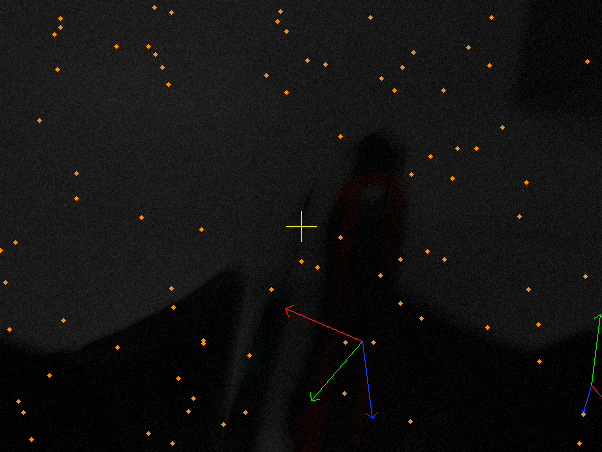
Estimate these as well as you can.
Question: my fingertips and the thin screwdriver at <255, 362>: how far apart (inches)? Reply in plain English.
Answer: It's 1.9 inches.

